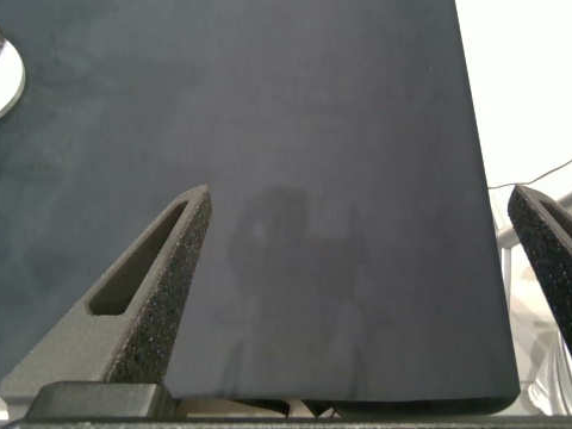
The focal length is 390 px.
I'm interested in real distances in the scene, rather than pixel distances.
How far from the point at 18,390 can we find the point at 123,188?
0.343m

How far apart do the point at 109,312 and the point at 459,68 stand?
0.528 meters

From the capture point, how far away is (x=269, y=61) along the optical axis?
1.528 feet

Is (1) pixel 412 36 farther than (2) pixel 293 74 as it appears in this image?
Yes

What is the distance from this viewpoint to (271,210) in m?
0.395

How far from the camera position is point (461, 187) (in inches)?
16.58

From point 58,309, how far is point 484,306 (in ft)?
1.284

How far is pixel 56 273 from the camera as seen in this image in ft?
1.165

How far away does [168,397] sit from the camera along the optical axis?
68mm

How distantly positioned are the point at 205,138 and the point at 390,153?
0.666 feet

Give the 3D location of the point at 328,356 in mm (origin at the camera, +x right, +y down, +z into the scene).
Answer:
(39, 128, 345)

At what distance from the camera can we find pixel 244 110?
0.436 meters

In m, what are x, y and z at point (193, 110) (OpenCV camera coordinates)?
(-0.098, -0.113, 0.430)

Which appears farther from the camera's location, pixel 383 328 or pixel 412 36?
pixel 412 36

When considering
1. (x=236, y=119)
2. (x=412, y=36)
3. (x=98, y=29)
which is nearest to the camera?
(x=236, y=119)

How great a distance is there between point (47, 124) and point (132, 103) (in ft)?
0.272

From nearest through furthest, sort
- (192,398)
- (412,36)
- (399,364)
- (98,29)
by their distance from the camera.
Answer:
(192,398) < (399,364) < (98,29) < (412,36)

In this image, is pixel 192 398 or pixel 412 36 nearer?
pixel 192 398

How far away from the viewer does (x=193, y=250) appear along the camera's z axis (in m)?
0.114

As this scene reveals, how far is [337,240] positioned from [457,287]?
0.131 meters

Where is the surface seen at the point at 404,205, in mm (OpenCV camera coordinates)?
(129, -10, 408)

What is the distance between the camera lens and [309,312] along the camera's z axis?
0.359m

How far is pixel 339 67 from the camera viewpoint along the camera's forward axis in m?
0.471
